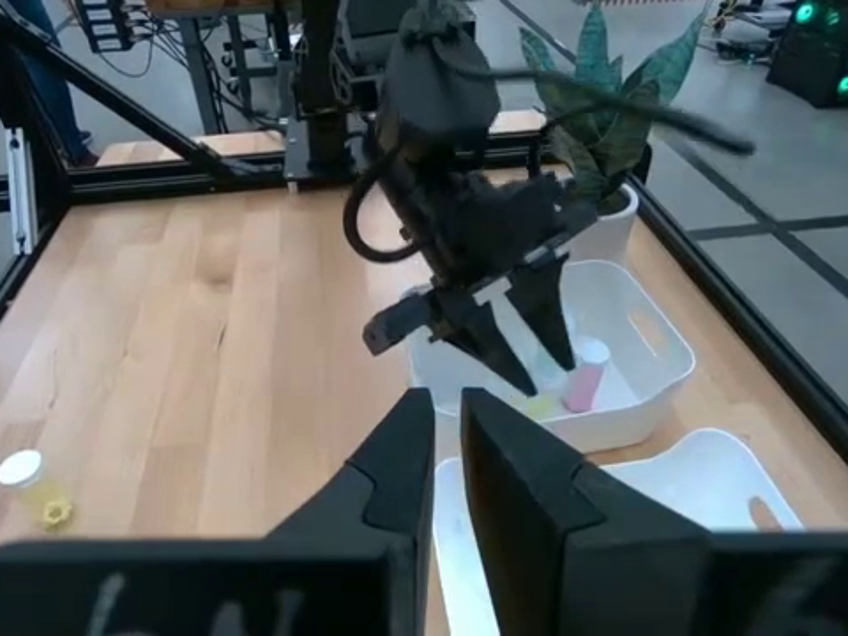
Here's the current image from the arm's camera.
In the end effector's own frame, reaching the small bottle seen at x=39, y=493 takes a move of 24.7 centimetres left, 18.7 centimetres down and 21.4 centimetres forward.
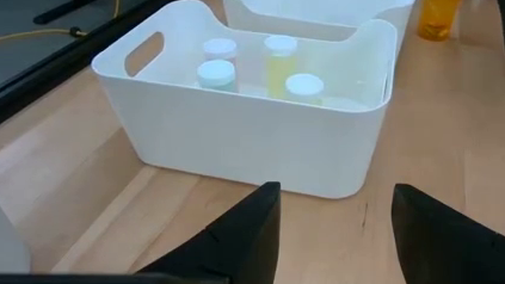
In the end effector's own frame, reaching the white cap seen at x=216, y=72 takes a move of 7.3 centimetres left, 0.4 centimetres up and 18.0 centimetres forward.
